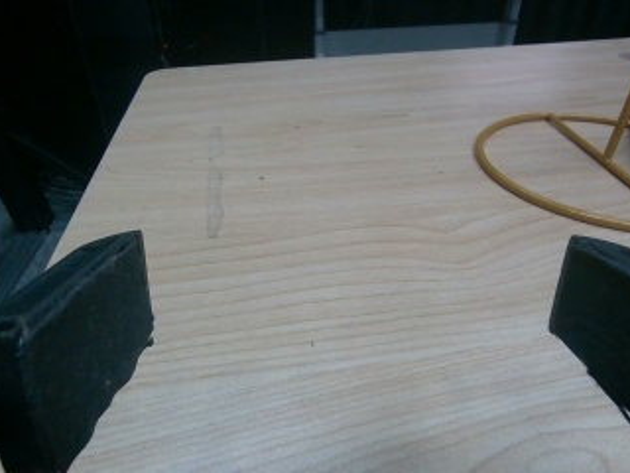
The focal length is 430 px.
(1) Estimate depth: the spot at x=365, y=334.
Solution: roughly 0.172 metres
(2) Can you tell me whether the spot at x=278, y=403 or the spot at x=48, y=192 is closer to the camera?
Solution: the spot at x=278, y=403
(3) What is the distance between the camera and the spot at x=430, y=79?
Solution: roughly 0.440 metres
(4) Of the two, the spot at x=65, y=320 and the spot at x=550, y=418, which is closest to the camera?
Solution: the spot at x=65, y=320
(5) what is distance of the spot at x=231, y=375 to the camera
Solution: roughly 0.158 metres
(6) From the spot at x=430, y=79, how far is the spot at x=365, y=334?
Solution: roughly 0.349 metres
